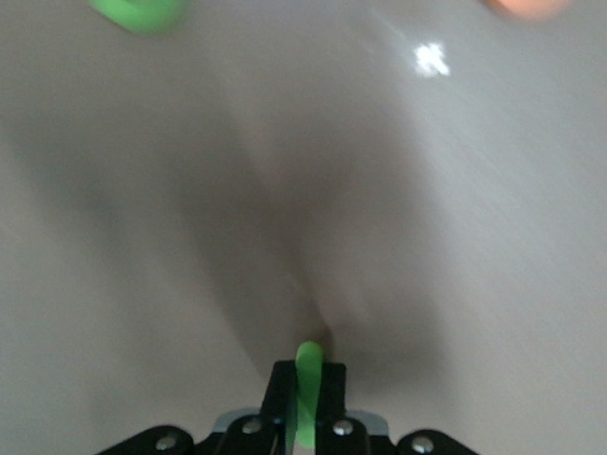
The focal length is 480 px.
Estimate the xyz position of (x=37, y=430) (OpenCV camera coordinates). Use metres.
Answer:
(-0.094, 0.072, 0.179)

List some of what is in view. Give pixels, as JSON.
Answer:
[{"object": "green straight bar", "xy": [309, 395]}]

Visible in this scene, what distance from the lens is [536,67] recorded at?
141 mm

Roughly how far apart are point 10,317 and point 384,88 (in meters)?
0.15

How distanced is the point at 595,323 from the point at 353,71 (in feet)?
0.38

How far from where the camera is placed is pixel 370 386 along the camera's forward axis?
16.5cm

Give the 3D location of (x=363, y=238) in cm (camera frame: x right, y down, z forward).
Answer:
(2.0, 0.3, 15.6)

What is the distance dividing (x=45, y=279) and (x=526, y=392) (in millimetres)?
168

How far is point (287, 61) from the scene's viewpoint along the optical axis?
14.9cm

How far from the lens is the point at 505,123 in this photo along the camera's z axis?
5.70 inches

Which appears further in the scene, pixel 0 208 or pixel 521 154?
pixel 0 208

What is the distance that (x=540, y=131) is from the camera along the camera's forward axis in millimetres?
144

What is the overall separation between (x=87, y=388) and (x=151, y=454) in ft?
0.25

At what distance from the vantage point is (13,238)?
0.17m

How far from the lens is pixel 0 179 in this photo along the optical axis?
6.50 inches

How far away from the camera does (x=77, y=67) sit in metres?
0.16
